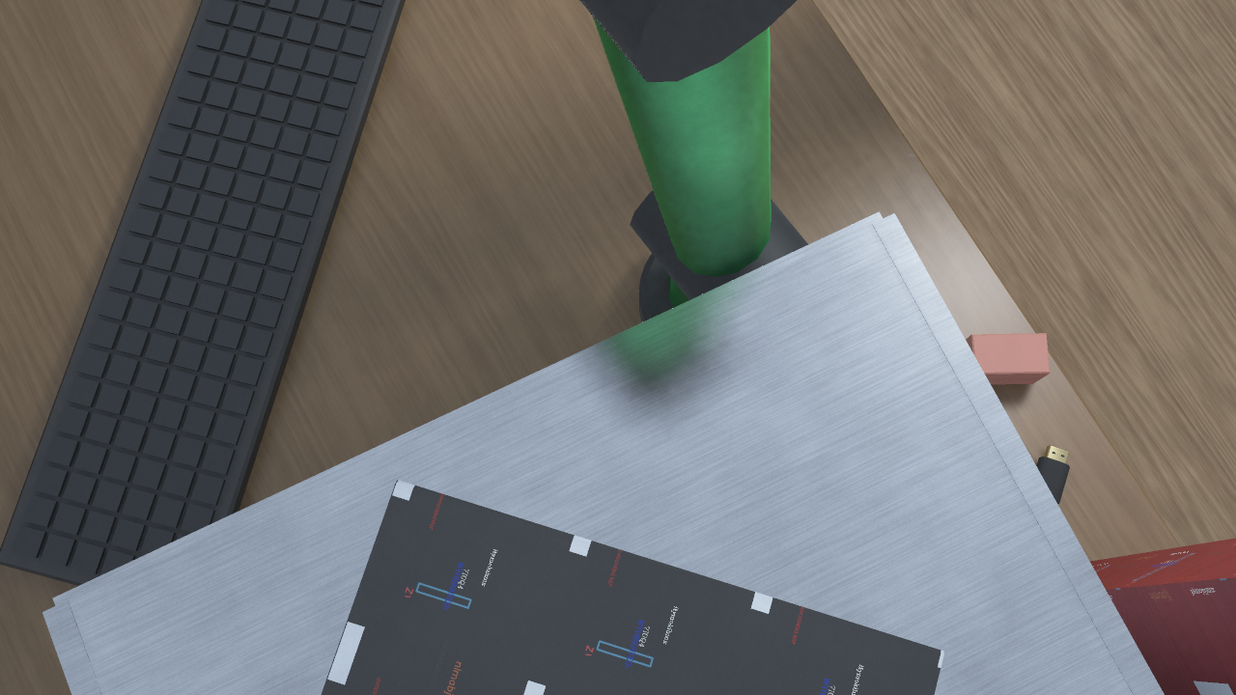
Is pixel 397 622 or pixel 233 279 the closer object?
pixel 397 622

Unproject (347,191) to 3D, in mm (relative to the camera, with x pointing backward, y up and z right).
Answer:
(-802, 102, -177)

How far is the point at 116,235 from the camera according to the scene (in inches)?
30.87

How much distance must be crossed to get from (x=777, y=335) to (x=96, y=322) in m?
0.475

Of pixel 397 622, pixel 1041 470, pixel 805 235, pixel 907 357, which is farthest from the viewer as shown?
pixel 805 235

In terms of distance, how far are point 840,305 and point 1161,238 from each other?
1.210 metres

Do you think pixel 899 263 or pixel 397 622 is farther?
pixel 899 263

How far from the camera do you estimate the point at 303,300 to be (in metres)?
0.777

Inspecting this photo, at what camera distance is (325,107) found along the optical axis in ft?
2.627

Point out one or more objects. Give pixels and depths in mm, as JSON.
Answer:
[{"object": "block", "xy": [1011, 356], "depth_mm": 734}]

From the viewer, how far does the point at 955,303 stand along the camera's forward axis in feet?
2.549

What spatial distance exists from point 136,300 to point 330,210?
5.23 inches

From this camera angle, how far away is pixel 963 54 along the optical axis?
161.1cm

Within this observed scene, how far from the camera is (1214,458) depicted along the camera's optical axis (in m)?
1.485

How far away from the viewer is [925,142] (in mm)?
1584

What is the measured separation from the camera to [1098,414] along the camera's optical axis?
4.920 feet

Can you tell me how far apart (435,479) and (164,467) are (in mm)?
328

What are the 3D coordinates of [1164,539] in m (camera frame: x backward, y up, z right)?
(-0.741, -0.116, 0.331)
